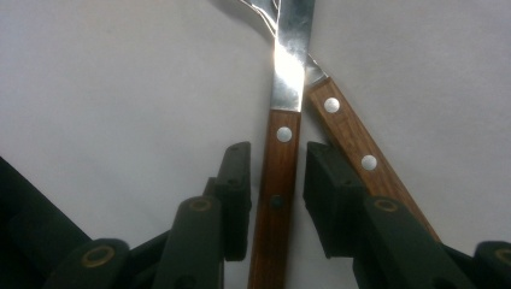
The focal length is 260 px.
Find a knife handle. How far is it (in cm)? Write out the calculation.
Pixel: (281, 152)
Endpoints: (260, 199), (291, 202)
Size in pixels = √((291 - 260)² + (202 - 199)²) = 31 px
True size ≈ 1.3 cm
Depth = focal length · true size / size in pixels = 260 · 1.3 / 31 = 10.9 cm
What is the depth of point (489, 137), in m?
0.109
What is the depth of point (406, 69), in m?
0.112
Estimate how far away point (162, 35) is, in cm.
12.1
